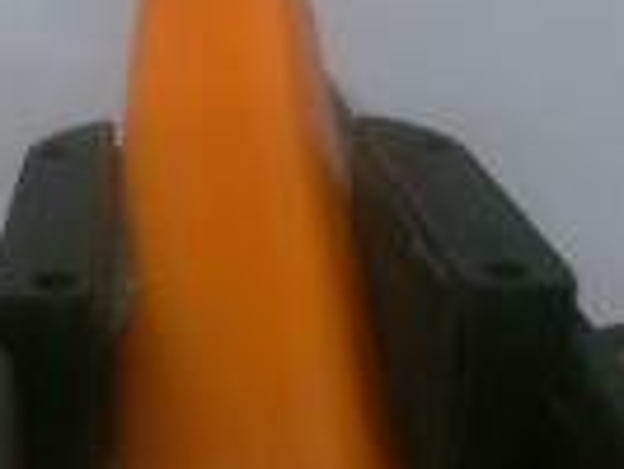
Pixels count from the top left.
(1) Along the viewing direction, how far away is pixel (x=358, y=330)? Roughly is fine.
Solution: Close to 0.09 meters.
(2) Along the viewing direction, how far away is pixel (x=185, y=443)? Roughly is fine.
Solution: Close to 0.08 meters.
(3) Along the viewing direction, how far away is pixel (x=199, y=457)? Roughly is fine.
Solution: Close to 0.08 meters.
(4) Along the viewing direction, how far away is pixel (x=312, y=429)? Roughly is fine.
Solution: Close to 0.08 meters.
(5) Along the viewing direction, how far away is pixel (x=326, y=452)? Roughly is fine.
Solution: Close to 0.08 meters.
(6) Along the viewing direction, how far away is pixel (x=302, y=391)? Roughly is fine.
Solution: Close to 0.08 meters.
